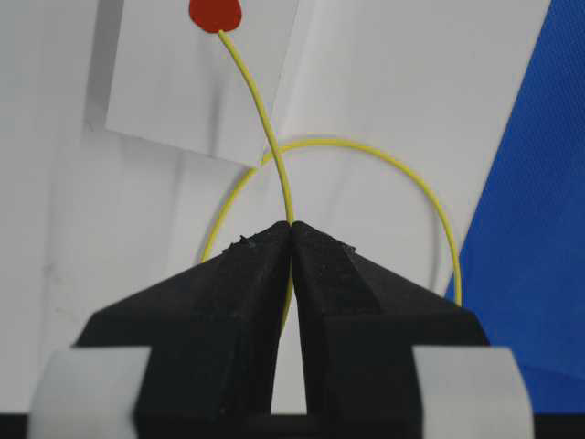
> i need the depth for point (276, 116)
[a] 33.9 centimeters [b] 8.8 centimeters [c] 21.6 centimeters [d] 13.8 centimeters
[c]
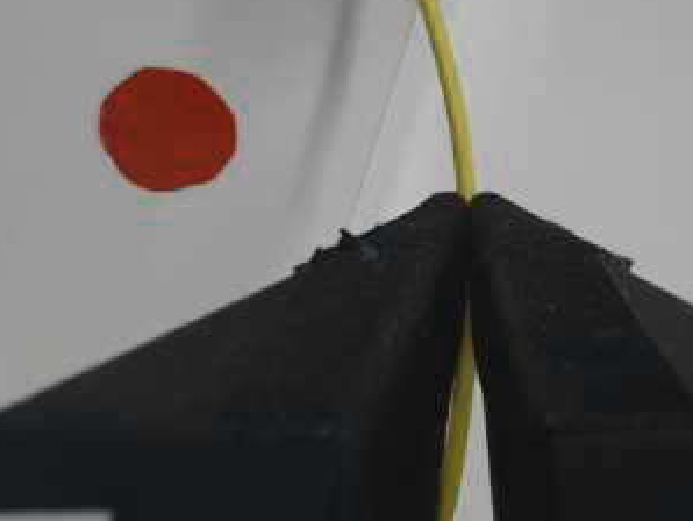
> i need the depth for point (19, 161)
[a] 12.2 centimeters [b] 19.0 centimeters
[b]
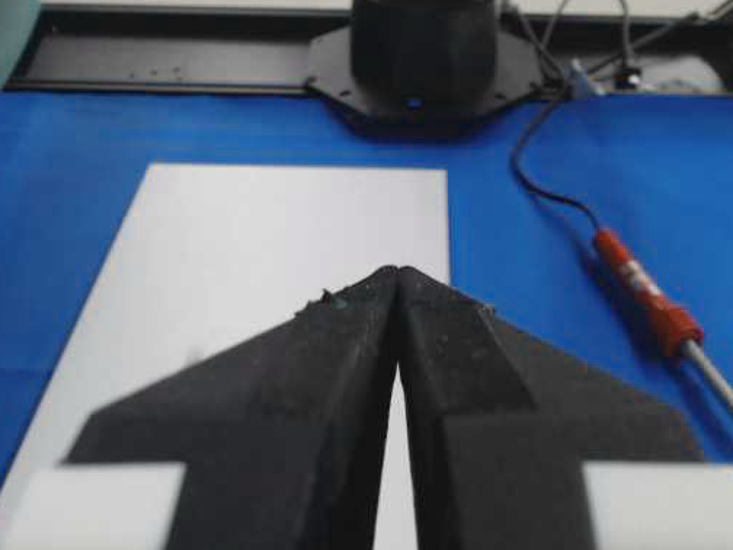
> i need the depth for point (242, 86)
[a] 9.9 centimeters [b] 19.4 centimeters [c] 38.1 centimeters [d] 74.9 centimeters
[d]
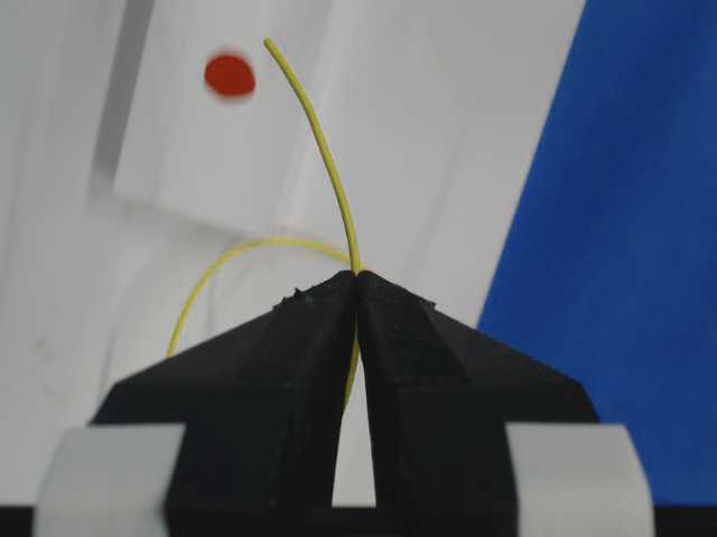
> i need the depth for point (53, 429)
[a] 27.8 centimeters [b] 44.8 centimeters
[a]
